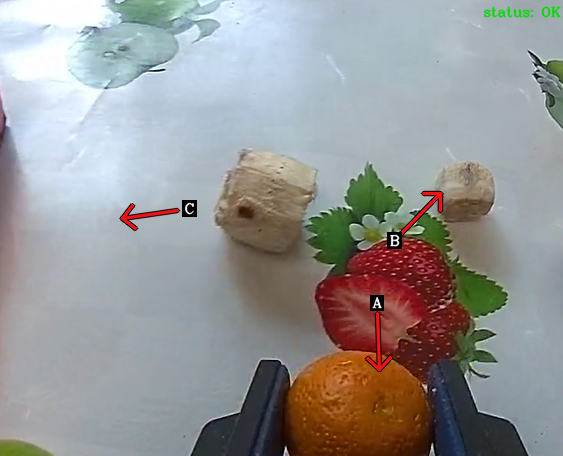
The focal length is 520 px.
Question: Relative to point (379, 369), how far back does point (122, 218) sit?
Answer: That's about 8.7 cm.

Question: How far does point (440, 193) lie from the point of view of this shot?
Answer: Depth: 20.0 cm.

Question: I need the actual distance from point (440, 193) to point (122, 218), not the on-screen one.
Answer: About 12.5 cm, straight-line.

